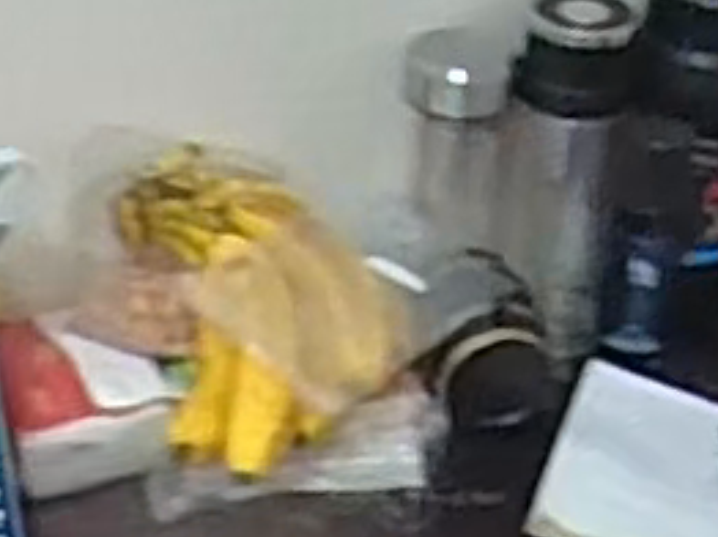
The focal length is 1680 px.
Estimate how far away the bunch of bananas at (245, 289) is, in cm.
91.3
